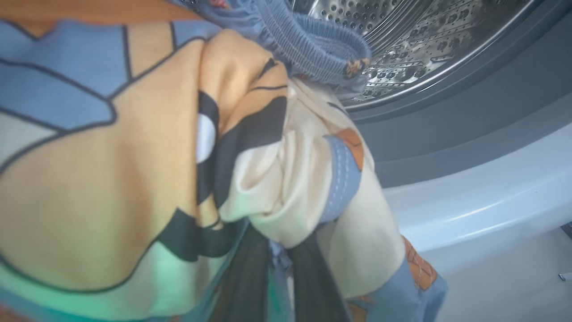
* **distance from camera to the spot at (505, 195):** 6 inches
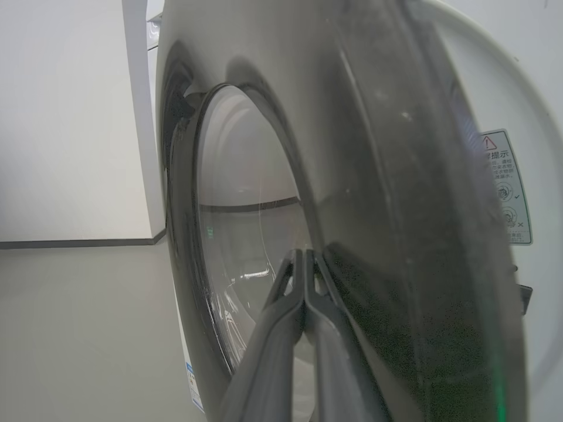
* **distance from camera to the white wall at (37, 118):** 48 inches
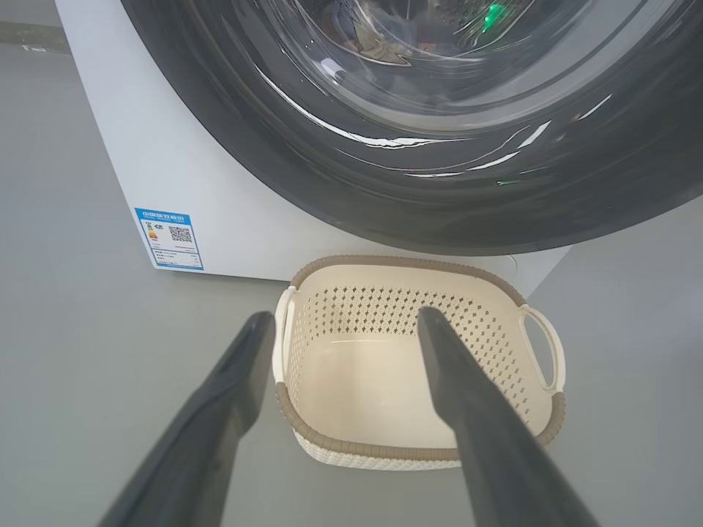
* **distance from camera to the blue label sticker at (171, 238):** 18 inches
